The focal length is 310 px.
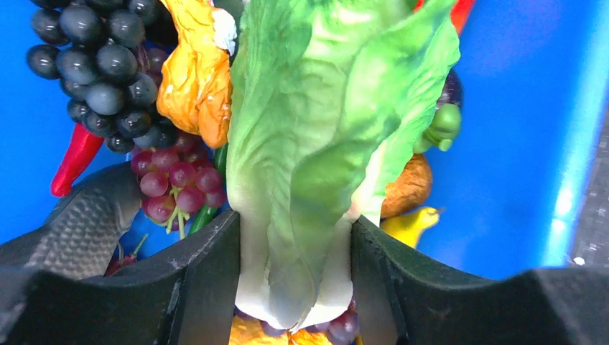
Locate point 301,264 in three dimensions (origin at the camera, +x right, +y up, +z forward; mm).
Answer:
(1, -32, 112)

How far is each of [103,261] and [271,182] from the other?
0.515ft

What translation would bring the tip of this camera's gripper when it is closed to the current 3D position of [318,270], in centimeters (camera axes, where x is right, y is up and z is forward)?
(0.9, -1.6, -3.5)

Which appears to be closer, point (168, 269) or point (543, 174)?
point (168, 269)

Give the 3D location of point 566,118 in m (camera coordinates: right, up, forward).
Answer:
(0.125, 0.026, 0.143)

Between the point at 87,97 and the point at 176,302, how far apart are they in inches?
5.39

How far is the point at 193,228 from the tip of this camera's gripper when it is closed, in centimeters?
11.0

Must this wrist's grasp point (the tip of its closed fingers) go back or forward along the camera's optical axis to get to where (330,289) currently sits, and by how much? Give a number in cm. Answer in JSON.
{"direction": "back", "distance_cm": 2.7}

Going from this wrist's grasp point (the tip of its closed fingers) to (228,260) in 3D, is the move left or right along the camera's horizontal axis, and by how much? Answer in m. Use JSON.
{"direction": "left", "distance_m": 0.024}

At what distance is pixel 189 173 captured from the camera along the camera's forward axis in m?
0.21

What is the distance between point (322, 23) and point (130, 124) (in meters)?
0.13

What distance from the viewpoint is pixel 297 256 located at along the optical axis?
0.364 ft

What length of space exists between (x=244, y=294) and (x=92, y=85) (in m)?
0.13

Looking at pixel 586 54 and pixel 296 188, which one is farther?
pixel 586 54

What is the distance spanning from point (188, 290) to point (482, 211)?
17.1 cm

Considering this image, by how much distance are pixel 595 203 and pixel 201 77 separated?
1.097 feet

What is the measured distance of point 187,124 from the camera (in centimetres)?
17.1

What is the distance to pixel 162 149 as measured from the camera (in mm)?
213

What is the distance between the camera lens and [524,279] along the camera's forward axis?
3.6 centimetres

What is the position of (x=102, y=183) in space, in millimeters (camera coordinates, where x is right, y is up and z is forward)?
(-129, -5, 201)

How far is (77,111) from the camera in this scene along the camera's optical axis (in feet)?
0.56

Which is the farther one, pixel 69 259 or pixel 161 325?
pixel 69 259

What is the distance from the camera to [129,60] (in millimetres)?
157

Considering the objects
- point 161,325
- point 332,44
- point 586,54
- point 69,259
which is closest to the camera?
point 161,325

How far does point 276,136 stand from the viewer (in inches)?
3.92

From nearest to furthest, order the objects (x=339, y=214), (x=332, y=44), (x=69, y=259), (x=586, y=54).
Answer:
(x=332, y=44), (x=339, y=214), (x=586, y=54), (x=69, y=259)

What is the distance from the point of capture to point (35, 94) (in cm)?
16.8
